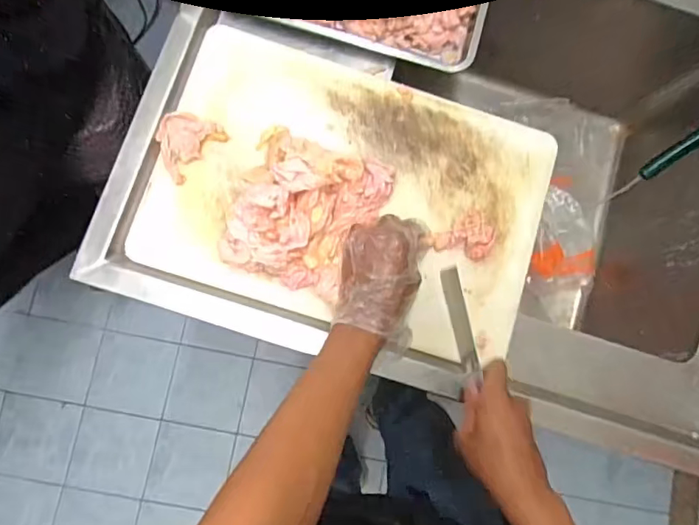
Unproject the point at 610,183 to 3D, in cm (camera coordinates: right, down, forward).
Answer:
(47.9, -14.4, 95.2)

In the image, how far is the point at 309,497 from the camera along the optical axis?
0.37 m

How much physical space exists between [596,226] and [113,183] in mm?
795

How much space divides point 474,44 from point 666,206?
42.8cm

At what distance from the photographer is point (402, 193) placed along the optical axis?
61.8cm

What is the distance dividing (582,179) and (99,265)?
0.83 metres

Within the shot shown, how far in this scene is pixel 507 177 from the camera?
2.040 feet

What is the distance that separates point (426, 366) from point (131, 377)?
1.00m

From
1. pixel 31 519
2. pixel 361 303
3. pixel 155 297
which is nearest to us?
pixel 361 303

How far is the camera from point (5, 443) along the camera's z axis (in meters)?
1.28

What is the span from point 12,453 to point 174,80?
3.801 ft

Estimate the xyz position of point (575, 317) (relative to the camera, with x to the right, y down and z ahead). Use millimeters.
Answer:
(397, 96, 909)

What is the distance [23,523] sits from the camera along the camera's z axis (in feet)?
4.15

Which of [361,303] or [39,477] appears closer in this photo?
[361,303]

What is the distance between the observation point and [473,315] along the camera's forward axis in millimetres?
597

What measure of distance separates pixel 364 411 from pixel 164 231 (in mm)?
900

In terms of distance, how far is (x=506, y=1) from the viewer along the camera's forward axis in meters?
0.85

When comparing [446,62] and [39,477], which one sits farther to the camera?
[39,477]

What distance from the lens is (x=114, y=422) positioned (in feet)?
4.31

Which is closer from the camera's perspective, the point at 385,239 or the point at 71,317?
the point at 385,239

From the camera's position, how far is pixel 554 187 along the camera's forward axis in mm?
962

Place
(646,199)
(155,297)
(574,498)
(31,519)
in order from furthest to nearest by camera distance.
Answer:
(574,498), (31,519), (646,199), (155,297)

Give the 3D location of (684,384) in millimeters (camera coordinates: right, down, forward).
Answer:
(397, 144, 613)
